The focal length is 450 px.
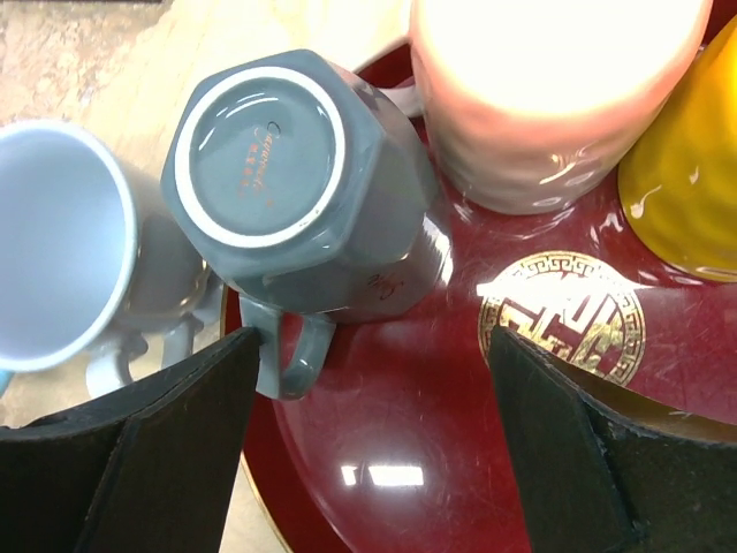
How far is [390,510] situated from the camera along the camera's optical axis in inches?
8.24

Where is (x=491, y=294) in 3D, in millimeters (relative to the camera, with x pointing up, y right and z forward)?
(-5, 52, 207)

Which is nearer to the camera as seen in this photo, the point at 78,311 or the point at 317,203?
the point at 317,203

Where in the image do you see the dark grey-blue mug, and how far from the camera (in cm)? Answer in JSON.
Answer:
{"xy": [288, 184], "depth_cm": 11.1}

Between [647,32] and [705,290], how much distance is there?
0.394 ft

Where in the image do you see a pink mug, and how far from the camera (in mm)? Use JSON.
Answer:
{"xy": [553, 92], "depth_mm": 121}

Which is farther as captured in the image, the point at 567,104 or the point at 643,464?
the point at 567,104

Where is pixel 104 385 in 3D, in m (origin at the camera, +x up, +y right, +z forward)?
(-0.034, -0.092, 0.150)

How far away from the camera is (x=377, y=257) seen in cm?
12.3

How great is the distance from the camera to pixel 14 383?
0.864 feet

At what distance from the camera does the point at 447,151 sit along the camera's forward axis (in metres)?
0.17

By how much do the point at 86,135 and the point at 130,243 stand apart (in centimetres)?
4.2

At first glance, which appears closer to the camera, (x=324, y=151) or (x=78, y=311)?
(x=324, y=151)

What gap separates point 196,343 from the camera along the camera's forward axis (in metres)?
0.24

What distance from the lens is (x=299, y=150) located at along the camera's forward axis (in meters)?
0.11

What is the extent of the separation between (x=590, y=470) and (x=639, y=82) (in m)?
0.10

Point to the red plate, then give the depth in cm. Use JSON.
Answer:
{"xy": [461, 461], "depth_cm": 20.5}

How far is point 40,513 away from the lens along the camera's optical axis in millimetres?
57

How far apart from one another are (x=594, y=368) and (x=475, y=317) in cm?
5.5

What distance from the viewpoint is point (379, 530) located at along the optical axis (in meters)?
0.21

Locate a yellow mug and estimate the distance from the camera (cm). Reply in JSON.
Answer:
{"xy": [691, 196], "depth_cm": 14.7}
